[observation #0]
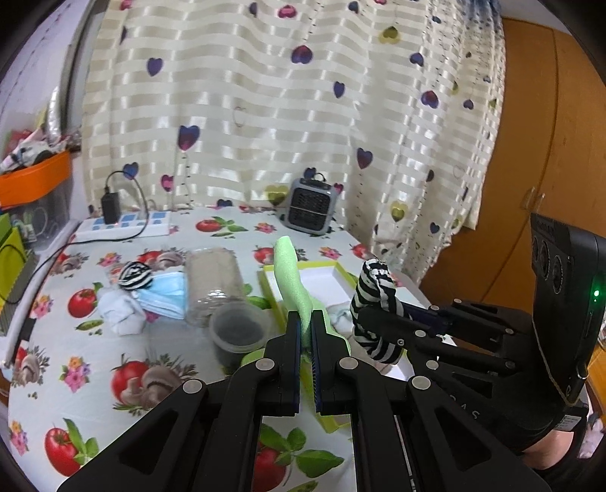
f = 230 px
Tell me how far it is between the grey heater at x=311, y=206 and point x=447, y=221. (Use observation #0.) about 63.8 cm
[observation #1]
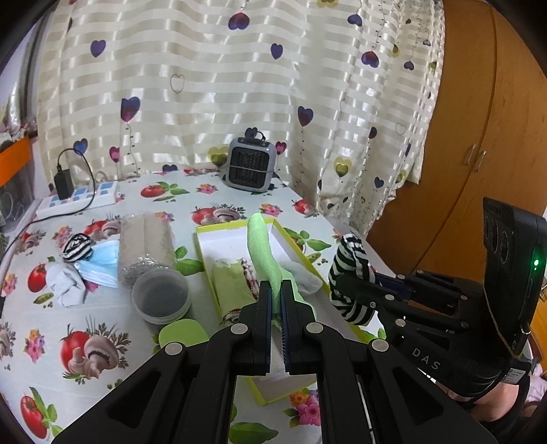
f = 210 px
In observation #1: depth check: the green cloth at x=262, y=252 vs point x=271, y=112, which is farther point x=271, y=112
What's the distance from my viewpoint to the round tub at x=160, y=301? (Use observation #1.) about 19.2 cm
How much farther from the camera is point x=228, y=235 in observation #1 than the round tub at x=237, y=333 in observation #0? 12.8 cm
